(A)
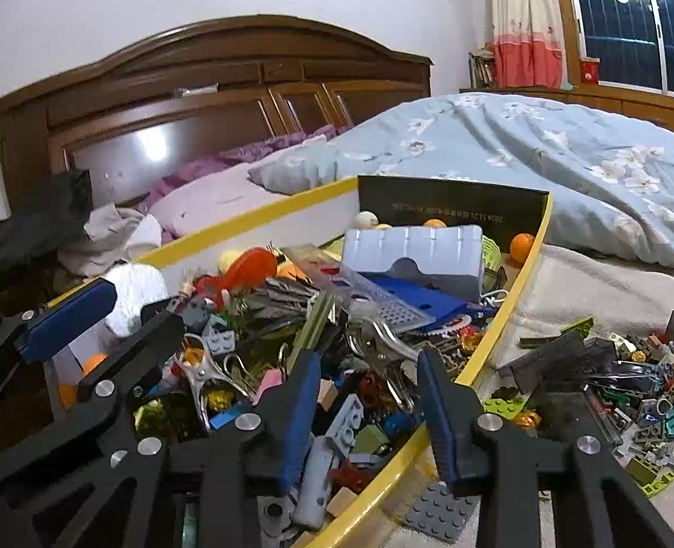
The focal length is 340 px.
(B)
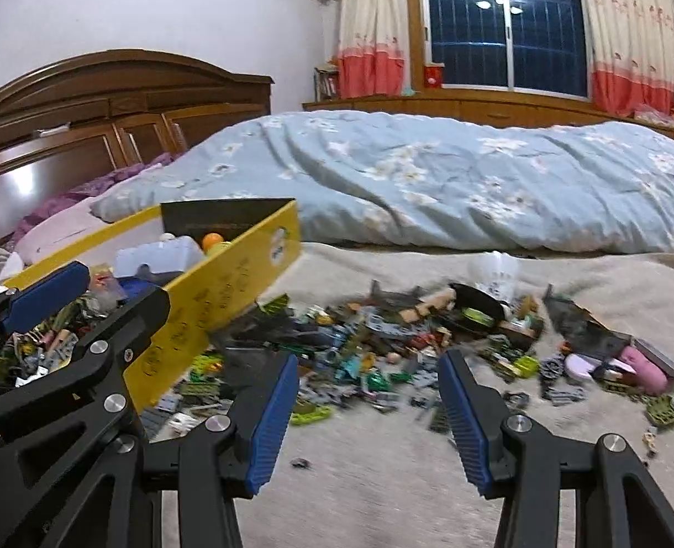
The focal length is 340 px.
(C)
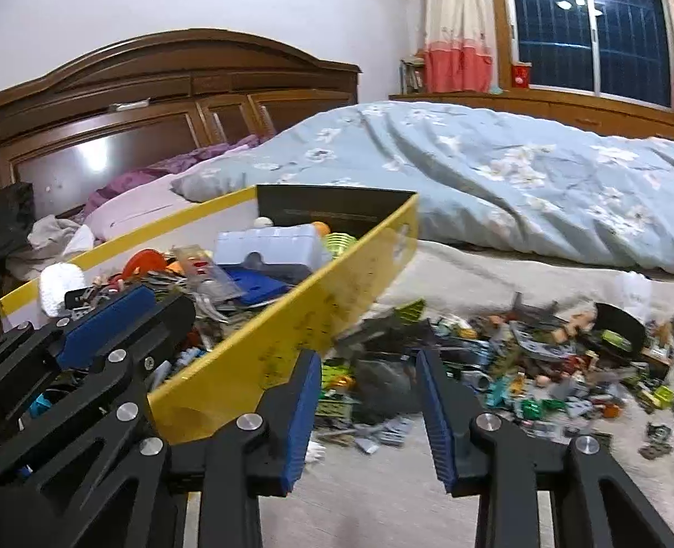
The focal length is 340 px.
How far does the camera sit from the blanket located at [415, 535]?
roughly 0.141 m
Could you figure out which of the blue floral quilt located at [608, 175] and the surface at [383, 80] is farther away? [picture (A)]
the surface at [383, 80]
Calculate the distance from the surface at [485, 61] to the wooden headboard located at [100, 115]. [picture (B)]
roughly 2.636 m
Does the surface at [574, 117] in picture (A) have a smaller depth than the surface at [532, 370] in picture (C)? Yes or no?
no
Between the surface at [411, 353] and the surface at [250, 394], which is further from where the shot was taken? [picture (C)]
the surface at [411, 353]
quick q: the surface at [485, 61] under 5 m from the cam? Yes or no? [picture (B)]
yes
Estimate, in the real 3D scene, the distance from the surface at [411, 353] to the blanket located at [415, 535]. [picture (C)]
roughly 0.155 m
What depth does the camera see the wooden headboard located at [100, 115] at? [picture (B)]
roughly 0.963 m
